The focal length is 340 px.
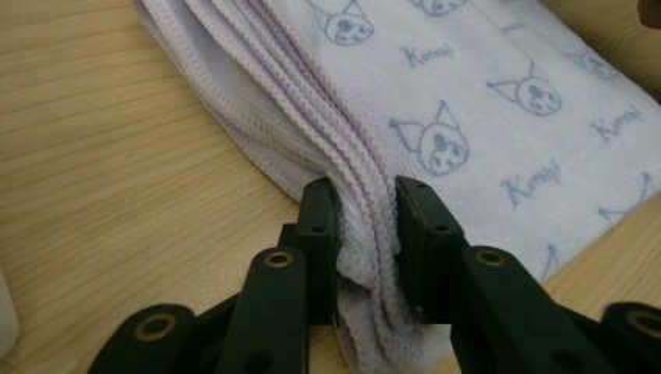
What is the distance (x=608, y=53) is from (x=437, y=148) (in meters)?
0.201

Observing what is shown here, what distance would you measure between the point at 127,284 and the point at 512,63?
15.1cm

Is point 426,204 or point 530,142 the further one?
point 530,142

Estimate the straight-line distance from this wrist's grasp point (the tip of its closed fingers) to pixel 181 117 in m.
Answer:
0.073

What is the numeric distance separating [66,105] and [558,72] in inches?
7.28

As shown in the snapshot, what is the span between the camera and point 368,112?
9.9 centimetres

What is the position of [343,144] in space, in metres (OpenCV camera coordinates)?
(0.003, -0.011, 0.088)

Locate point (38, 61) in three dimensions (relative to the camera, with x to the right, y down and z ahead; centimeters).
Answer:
(-10.7, -4.6, 12.3)

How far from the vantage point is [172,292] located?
0.318 ft

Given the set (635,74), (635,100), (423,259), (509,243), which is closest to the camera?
(423,259)

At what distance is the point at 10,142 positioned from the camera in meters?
0.107

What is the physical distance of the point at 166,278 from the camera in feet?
0.322

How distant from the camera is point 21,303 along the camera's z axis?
0.290 feet

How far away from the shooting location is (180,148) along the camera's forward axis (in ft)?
0.389

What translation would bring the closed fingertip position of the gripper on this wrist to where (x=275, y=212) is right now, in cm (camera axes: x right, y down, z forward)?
(-2.8, 0.1, 0.0)

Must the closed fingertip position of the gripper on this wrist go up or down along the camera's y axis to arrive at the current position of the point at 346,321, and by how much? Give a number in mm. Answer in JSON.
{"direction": "down", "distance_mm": 26}

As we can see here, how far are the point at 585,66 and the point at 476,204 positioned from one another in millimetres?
109

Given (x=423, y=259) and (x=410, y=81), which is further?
(x=410, y=81)

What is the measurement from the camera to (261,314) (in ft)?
0.183

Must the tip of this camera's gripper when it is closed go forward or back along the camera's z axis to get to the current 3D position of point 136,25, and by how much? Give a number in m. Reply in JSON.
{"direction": "forward", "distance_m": 0.027}

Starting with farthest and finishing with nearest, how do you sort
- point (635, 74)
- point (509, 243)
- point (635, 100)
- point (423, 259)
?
point (635, 74) → point (635, 100) → point (509, 243) → point (423, 259)

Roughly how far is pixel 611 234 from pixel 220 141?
0.539ft

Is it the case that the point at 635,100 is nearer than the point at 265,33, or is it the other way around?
the point at 265,33

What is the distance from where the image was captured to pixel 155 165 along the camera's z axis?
0.114m

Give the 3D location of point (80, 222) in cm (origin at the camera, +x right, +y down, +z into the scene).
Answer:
(-7.5, 1.0, 10.1)

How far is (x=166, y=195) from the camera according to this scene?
11.0cm

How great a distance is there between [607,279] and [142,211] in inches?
6.73
